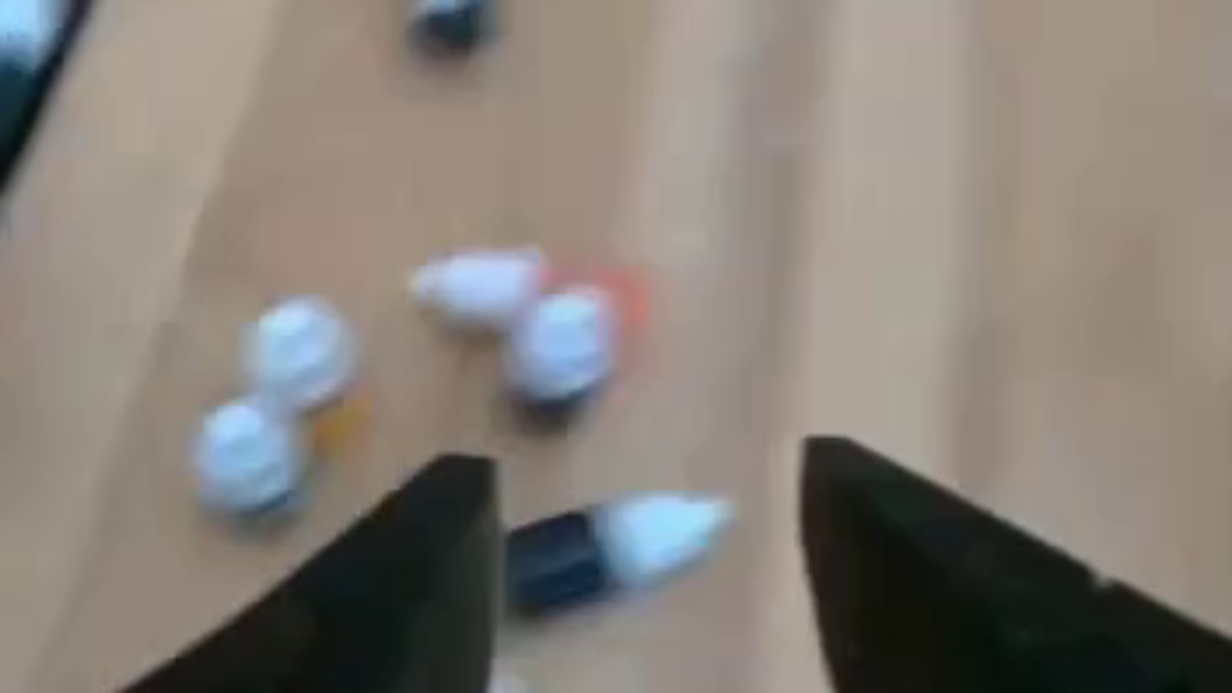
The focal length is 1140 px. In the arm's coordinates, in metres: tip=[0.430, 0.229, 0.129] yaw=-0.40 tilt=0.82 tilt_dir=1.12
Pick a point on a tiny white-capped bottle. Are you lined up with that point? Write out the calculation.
Tiny white-capped bottle: pixel (246, 456)
Where the gripper would land, going straight down: (565, 674)
Offset right in the picture ≈ -0.059 m
Offset up in the picture ≈ 0.031 m
Picture right, in the arm's axes = (cos(yaw), sin(yaw)) = (cos(-0.40), sin(-0.40)) = (0.921, -0.389)
Picture up, in the arm's axes = (-sin(yaw), cos(yaw)) = (0.389, 0.921)
Move = offset right · picture right + offset up · picture up = -0.059 · (0.921, -0.389) + 0.031 · (0.389, 0.921) = (-0.042, 0.052) m
Target = tip + move = (0.430, 0.229) + (-0.042, 0.052) = (0.388, 0.281) m
Distance to move = √((-0.042)² + 0.052²) = 0.067 m
Lined up (within 0.02 m)? 0.067 ≥ 0.02, so no
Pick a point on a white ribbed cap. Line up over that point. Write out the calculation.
White ribbed cap: pixel (302, 351)
Where the gripper would land, going straight down: (565, 674)
Offset right in the picture ≈ -0.051 m
Offset up in the picture ≈ 0.050 m
Picture right, in the arm's axes = (cos(yaw), sin(yaw)) = (cos(-0.40), sin(-0.40)) = (0.921, -0.389)
Picture up, in the arm's axes = (-sin(yaw), cos(yaw)) = (0.389, 0.921)
Move = offset right · picture right + offset up · picture up = -0.051 · (0.921, -0.389) + 0.050 · (0.389, 0.921) = (-0.028, 0.066) m
Target = tip + move = (0.430, 0.229) + (-0.028, 0.066) = (0.402, 0.295) m
Distance to move = √((-0.028)² + 0.066²) = 0.072 m
Lined up before the move (within 0.02 m)? 0.072 ≥ 0.02, so no
